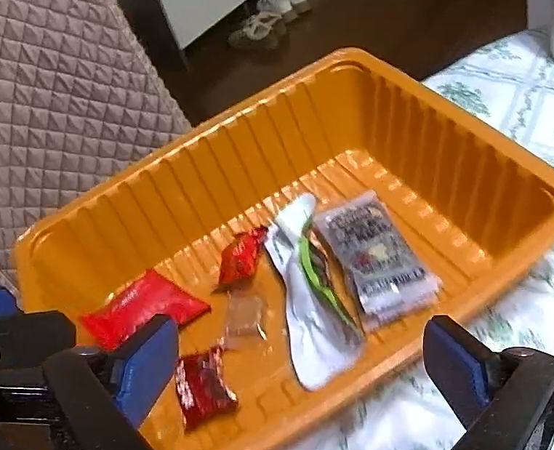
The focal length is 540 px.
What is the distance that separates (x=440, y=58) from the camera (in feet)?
5.555

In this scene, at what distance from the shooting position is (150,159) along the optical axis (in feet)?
1.121

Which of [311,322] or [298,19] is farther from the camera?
[298,19]

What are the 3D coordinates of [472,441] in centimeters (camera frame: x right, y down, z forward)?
(2.7, 3.0, 6.7)

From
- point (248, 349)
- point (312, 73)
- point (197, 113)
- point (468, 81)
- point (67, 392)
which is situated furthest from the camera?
point (197, 113)

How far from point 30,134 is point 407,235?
60.5cm

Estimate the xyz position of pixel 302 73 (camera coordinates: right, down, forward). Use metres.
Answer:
(0.017, -0.103, 0.361)

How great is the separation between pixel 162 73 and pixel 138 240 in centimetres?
185.9

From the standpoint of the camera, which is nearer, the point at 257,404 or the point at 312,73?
the point at 257,404

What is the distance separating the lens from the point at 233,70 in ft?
6.524

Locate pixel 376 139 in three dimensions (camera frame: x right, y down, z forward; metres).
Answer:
(0.068, -0.058, 0.368)

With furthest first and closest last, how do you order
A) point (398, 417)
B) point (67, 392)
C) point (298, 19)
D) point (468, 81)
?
1. point (298, 19)
2. point (468, 81)
3. point (398, 417)
4. point (67, 392)

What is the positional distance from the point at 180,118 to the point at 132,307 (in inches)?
24.14

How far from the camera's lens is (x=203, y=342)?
31.3 centimetres

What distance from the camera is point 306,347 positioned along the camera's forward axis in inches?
11.19

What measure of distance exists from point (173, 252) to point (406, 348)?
201 mm

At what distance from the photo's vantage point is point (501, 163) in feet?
0.879

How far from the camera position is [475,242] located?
1.011 feet

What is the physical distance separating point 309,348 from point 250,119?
6.08 inches

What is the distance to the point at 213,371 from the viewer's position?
0.281 metres

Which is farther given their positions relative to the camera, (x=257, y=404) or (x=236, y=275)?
(x=236, y=275)

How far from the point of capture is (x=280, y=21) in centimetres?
204.4

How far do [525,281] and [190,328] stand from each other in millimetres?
198
